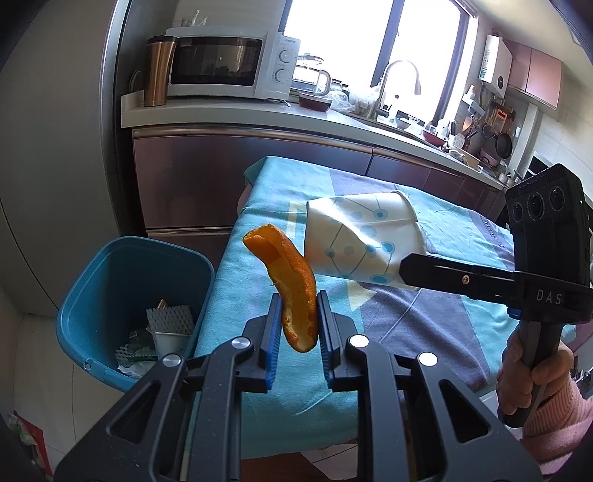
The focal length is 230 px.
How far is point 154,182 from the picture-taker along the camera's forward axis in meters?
0.53

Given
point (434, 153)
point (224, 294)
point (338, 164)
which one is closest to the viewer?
point (224, 294)

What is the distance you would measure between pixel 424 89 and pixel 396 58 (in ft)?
1.26

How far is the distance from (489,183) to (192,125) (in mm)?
1607

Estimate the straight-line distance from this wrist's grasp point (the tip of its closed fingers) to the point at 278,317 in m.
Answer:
0.03

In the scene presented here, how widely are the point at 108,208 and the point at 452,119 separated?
83.57 inches

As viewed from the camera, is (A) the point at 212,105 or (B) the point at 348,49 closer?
(A) the point at 212,105

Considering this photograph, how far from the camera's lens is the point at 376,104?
3.421ft

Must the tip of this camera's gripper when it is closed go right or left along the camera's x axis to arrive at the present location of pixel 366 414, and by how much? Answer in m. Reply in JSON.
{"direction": "right", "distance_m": 0.019}

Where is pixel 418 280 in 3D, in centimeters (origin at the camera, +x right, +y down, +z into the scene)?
(7.5, 2.5, 12.6)

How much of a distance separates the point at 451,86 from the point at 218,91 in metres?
1.84

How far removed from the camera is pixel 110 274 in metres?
0.25

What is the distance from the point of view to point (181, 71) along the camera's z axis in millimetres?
496

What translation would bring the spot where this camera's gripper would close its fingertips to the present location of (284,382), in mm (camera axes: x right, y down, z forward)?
(-10, 65, 6)

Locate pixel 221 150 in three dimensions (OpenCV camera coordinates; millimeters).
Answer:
(-201, -233, 538)

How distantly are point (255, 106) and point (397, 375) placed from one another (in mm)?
644

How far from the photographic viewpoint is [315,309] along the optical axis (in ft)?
0.37

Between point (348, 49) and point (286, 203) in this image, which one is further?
point (348, 49)

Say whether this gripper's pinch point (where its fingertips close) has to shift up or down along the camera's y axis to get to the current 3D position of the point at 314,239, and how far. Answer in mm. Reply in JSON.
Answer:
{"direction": "up", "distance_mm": 35}

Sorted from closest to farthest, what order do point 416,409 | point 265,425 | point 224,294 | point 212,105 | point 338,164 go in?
1. point 416,409
2. point 265,425
3. point 224,294
4. point 212,105
5. point 338,164

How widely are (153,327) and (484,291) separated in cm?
37.4

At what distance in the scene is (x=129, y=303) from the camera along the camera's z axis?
0.933 ft

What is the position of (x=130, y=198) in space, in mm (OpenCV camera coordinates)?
(-492, -121, 530)

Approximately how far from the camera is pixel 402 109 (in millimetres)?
1311

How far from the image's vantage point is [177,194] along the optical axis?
573 mm

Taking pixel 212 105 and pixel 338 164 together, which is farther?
pixel 338 164

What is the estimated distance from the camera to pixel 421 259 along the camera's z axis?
0.416 ft
